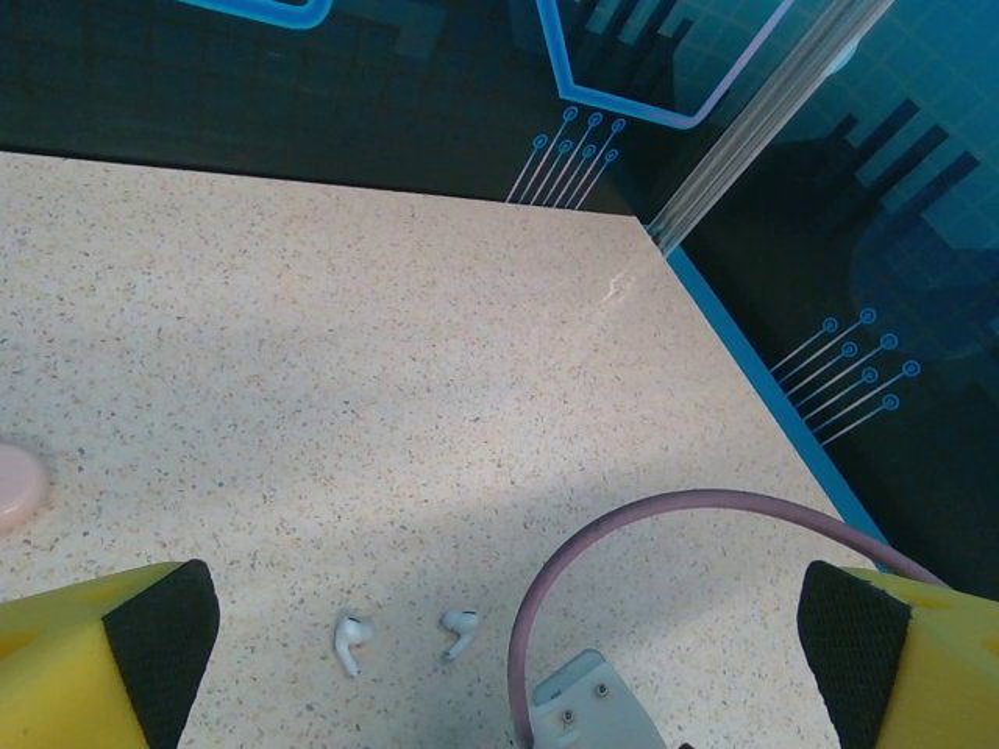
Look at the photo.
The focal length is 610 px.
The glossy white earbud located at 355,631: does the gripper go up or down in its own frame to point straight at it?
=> down
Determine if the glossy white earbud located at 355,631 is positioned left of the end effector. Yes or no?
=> yes
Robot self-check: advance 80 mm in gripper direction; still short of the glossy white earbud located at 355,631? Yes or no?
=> yes
